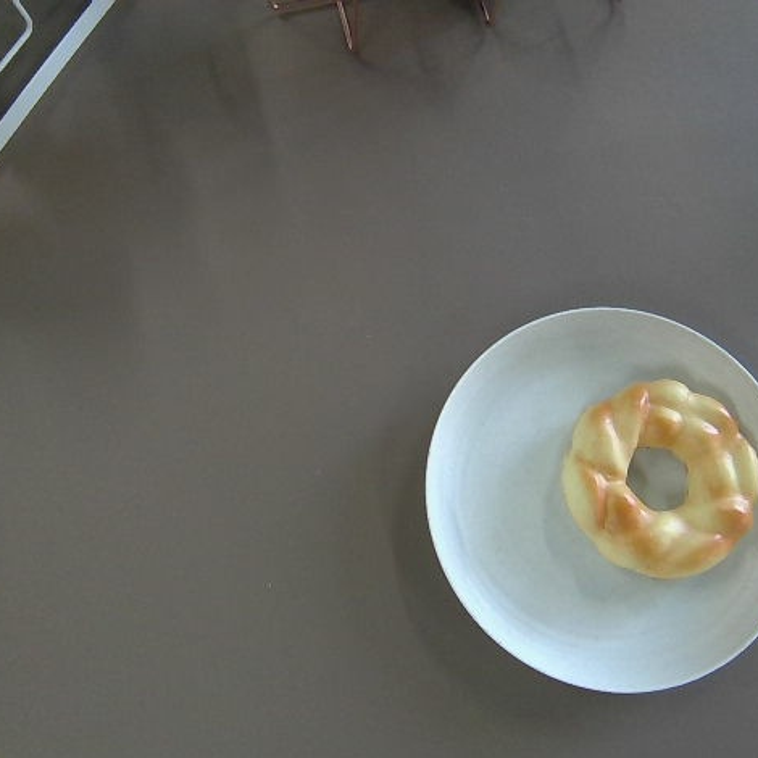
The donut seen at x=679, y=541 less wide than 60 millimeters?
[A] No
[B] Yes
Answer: A
